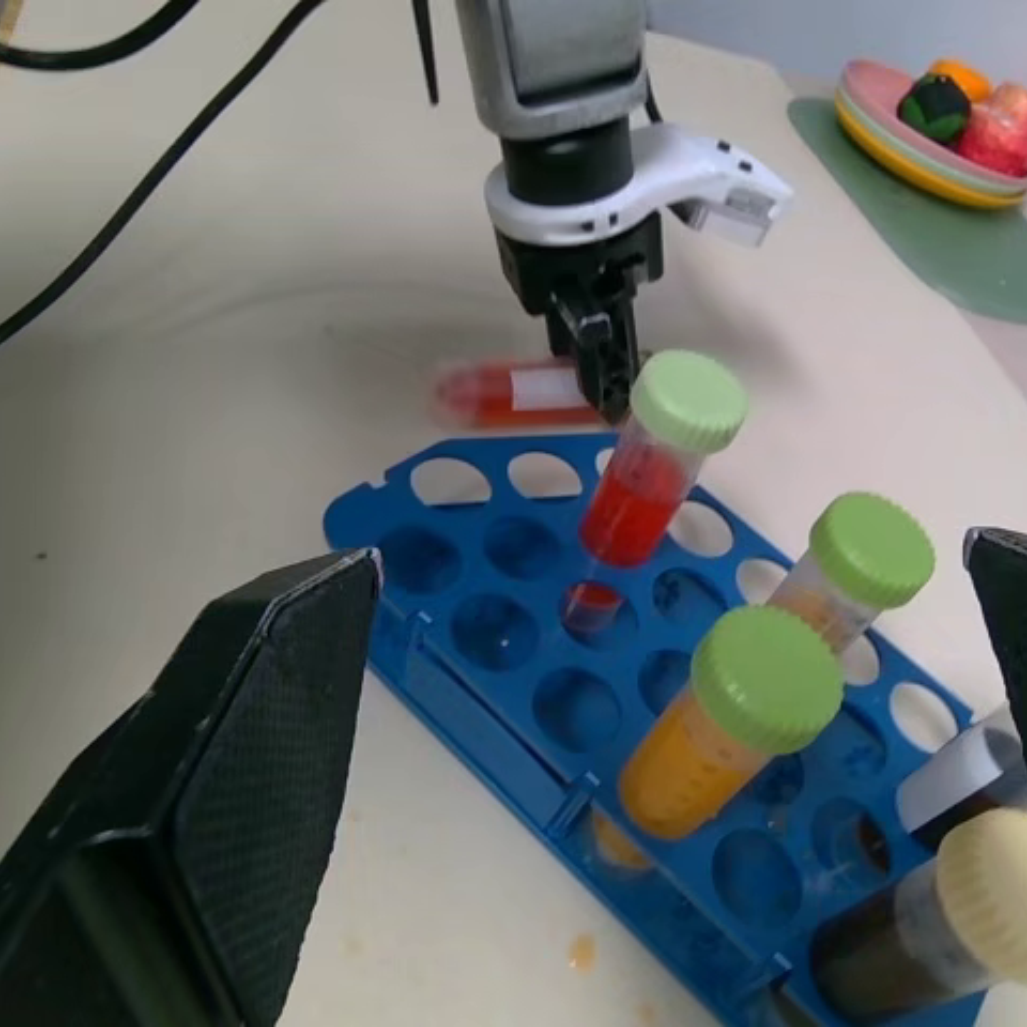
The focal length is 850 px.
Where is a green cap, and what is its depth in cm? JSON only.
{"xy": [767, 675], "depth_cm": 19.4}
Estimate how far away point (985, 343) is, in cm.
59.5
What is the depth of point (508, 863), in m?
0.260
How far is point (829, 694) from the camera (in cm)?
19.5
